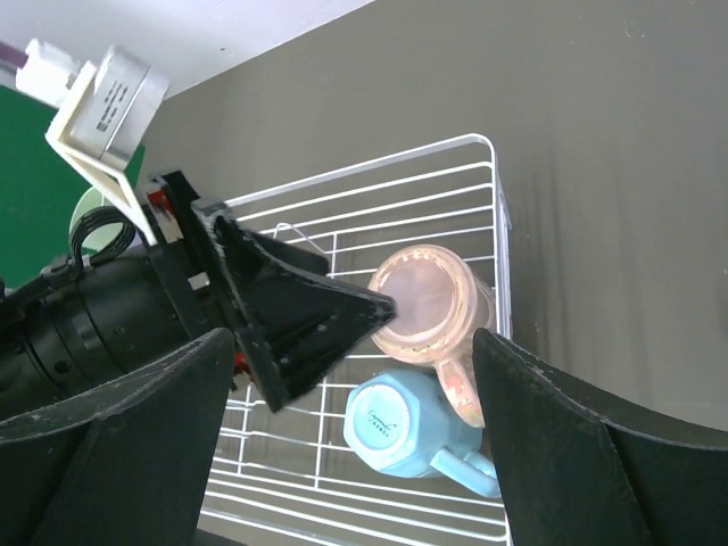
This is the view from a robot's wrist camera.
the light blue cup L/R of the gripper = right
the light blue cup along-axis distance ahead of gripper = 31 millimeters
